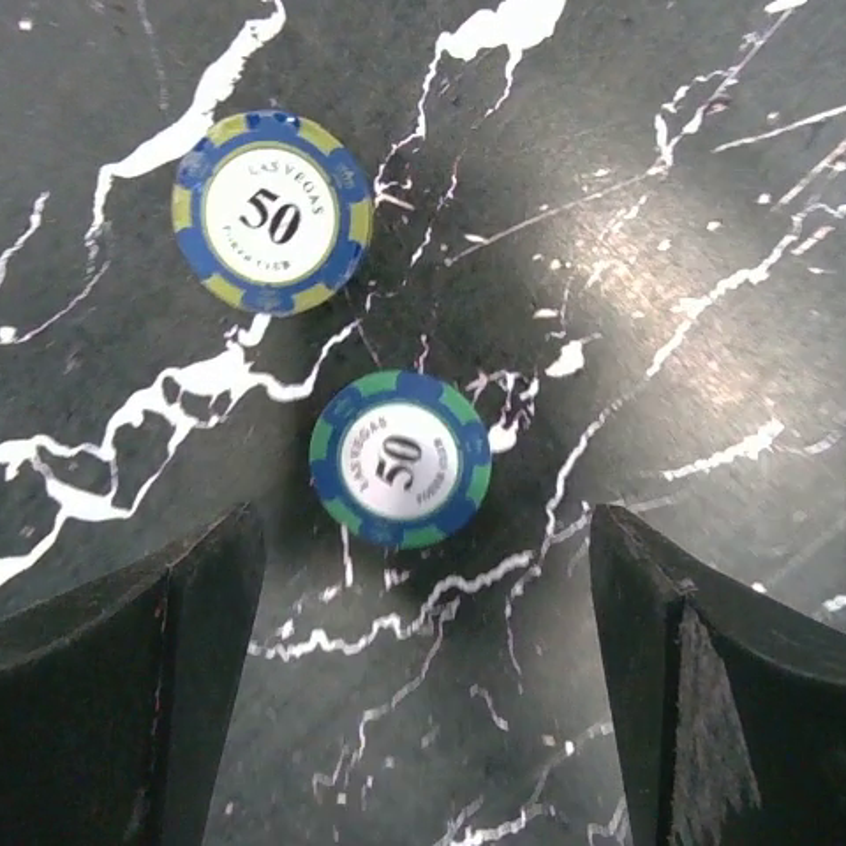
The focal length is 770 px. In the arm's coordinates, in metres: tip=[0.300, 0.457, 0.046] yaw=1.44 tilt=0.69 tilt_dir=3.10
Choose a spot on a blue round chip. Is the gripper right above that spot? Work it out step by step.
Blue round chip: pixel (272, 194)
Where the gripper would land: (433, 493)
Gap right in the picture ≈ -0.030 m
Gap up in the picture ≈ 0.063 m
Picture right, in the arm's axes = (cos(yaw), sin(yaw)) = (cos(1.44), sin(1.44)) = (0.130, 0.991)
Picture up, in the arm's axes = (-sin(yaw), cos(yaw)) = (-0.991, 0.130)
Move = gap right · picture right + gap up · picture up = -0.030 · (0.130, 0.991) + 0.063 · (-0.991, 0.130) = (-0.066, -0.022) m
New position = tip + move = (0.300, 0.457) + (-0.066, -0.022) = (0.234, 0.435) m
Distance to move = √((-0.066)² + (-0.022)²) = 0.070 m
Lined up (within 0.02 m)? 0.070 ≥ 0.02, so no
